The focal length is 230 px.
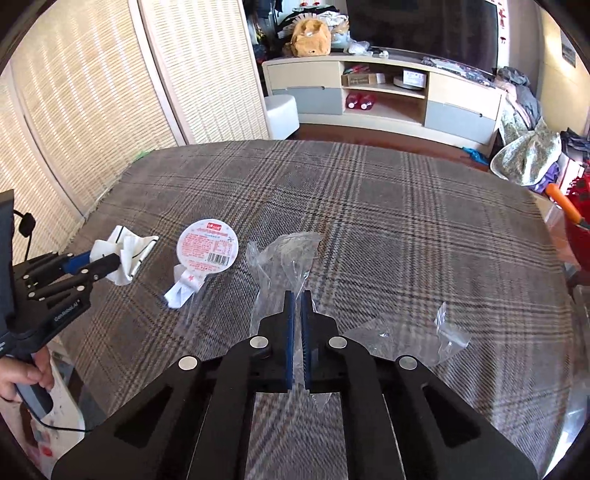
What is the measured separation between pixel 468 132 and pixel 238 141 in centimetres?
132.8

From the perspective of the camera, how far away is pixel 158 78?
17.85 inches

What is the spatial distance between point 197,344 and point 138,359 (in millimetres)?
84

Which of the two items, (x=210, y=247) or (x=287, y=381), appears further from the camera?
(x=210, y=247)

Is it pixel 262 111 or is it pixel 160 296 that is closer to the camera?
pixel 160 296

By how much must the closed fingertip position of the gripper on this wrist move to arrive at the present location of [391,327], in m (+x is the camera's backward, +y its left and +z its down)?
(-0.050, -0.086, 0.039)

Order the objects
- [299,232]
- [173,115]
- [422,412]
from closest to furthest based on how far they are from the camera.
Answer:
[422,412] → [299,232] → [173,115]

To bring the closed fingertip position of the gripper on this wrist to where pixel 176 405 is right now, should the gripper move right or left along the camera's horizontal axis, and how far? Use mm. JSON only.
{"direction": "left", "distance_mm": 34}

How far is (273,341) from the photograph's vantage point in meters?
0.081

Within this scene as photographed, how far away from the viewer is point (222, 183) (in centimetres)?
35.4

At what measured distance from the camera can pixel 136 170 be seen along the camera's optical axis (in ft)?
1.595

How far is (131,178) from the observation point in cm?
46.4

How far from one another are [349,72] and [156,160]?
1195 mm

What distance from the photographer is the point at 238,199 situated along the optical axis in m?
0.317

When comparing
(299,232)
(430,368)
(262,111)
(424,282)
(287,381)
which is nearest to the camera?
(287,381)

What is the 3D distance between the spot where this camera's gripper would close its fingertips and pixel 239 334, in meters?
0.098

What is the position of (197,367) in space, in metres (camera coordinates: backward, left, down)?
(-0.062, 0.032, 0.041)

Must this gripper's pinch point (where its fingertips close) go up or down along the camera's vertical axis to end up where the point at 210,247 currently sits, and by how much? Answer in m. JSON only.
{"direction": "up", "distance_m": 0.031}

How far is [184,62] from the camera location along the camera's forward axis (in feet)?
1.647

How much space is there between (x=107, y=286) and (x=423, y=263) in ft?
1.398

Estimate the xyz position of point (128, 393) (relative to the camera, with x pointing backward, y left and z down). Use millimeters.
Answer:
(-157, 182, 165)

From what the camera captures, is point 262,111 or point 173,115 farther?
point 262,111

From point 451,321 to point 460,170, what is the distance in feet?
0.917

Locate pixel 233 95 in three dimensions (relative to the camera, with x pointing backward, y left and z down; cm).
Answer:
(-76.0, 24.8, -60.0)

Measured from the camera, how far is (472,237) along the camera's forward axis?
8.64 inches

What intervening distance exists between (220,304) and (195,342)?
48mm

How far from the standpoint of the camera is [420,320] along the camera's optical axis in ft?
0.584
